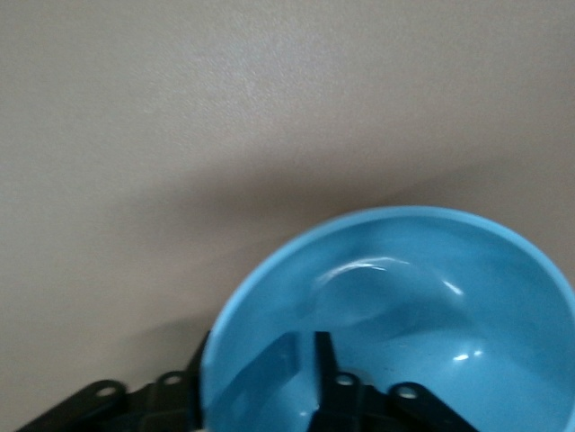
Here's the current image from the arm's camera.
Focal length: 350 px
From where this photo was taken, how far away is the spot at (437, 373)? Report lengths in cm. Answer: 15.7 cm from the camera.
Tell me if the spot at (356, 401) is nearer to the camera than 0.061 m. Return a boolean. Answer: False
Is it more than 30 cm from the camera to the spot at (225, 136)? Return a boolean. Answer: False
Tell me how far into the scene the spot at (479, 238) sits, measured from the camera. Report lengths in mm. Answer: 130 mm.
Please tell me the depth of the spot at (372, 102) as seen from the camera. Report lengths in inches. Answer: Approximately 5.8 in.
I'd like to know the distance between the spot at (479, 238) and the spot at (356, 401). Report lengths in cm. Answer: It comes to 7.5 cm.
